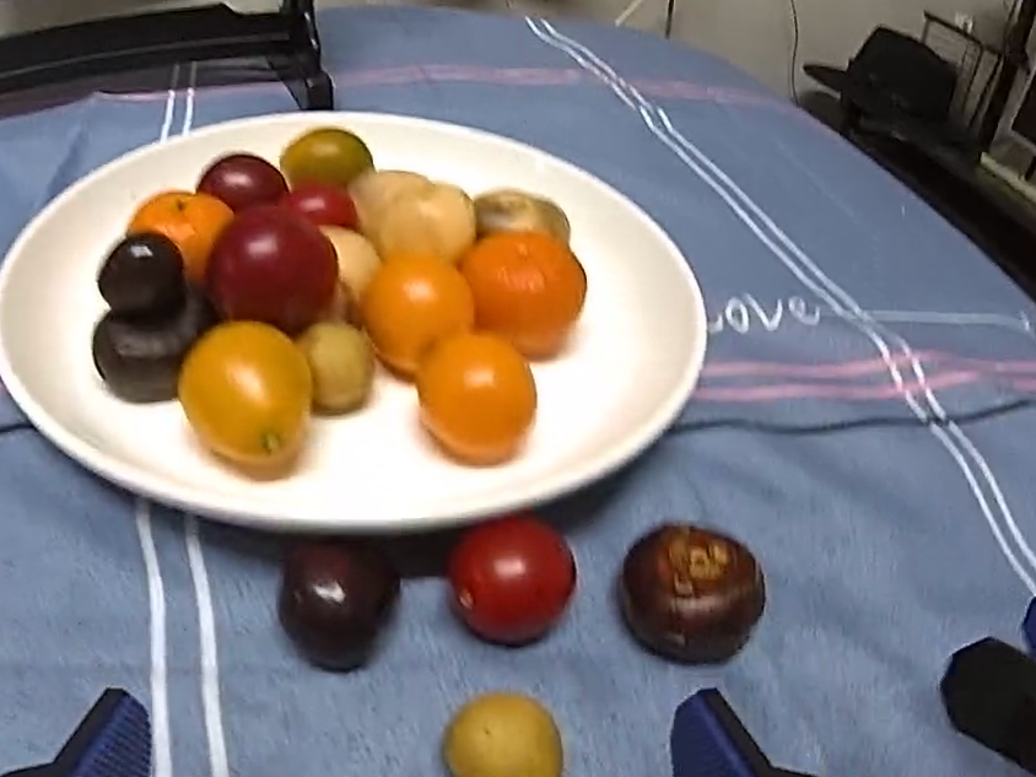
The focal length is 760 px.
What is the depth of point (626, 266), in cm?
28.9
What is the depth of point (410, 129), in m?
0.338
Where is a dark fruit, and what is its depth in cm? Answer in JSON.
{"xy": [690, 584], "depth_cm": 18.8}
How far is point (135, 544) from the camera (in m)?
0.198
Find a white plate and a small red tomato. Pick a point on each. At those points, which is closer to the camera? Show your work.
White plate: at (370, 469), depth: about 22.3 cm
Small red tomato: at (513, 573), depth: about 18.2 cm
Compare the depths: 18.2 < 22.3
Closer to the camera: small red tomato
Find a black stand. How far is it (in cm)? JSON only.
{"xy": [274, 42], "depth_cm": 44.4}
